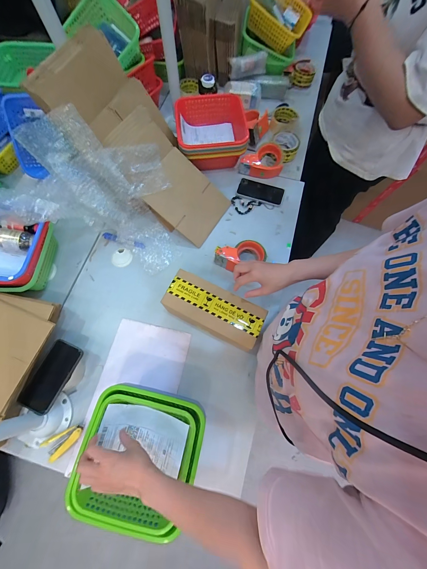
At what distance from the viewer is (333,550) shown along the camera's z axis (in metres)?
0.182

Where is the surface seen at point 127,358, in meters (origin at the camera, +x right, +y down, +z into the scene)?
(-0.231, 0.201, 0.628)

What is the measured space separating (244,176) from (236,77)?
430 millimetres

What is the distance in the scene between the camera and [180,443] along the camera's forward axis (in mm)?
472

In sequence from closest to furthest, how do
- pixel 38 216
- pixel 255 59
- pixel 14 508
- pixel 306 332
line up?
pixel 306 332
pixel 38 216
pixel 255 59
pixel 14 508

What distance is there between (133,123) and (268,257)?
547 mm

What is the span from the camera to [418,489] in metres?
0.152

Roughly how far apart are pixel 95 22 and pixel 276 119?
70.3 cm

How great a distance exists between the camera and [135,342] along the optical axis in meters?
0.640

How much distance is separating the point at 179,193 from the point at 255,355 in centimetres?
52.4

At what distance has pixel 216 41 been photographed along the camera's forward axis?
0.821m

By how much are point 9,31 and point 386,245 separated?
1.833 metres

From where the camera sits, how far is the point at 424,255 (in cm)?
23.3

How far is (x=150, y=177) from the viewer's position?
0.668m

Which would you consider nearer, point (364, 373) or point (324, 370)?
point (364, 373)

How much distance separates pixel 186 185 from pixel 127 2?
0.789m

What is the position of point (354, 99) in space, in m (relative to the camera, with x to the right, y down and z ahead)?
(0.420, -0.551, 0.692)

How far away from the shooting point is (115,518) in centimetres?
41.3

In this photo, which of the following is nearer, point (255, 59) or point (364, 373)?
point (364, 373)

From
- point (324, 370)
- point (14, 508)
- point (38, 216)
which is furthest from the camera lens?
point (14, 508)

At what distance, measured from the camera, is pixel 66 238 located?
0.734 metres

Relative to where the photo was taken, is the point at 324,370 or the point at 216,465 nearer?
the point at 324,370

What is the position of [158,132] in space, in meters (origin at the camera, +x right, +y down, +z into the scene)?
(-0.161, -0.445, 0.682)
